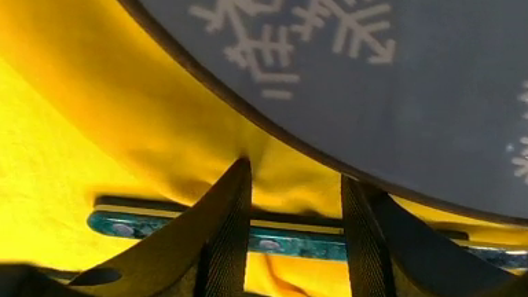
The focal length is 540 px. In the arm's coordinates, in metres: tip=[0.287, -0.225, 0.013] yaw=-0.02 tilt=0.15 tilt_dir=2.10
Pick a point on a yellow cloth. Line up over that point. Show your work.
Yellow cloth: at (22, 101)
Going straight down, the gripper lands at: (294, 173)
Error right in the image ≈ -0.070 m
Error up in the image ≈ 0.022 m
Image right, in the arm's axes = (cos(yaw), sin(yaw)) = (cos(-0.02), sin(-0.02)) = (1.000, -0.020)
Image up, in the arm's axes = (-sin(yaw), cos(yaw)) = (0.020, 1.000)
Move = error right × image right + error up × image up = -0.070 × (1.000, -0.020) + 0.022 × (0.020, 1.000) = (-0.070, 0.023) m
Target = tip + move = (0.287, -0.225) + (-0.070, 0.023) = (0.217, -0.202) m
Length of the move = √((-0.070)² + 0.023²) = 0.074 m
Lined up to begin with (within 0.02 m)? 0.074 ≥ 0.02, so no
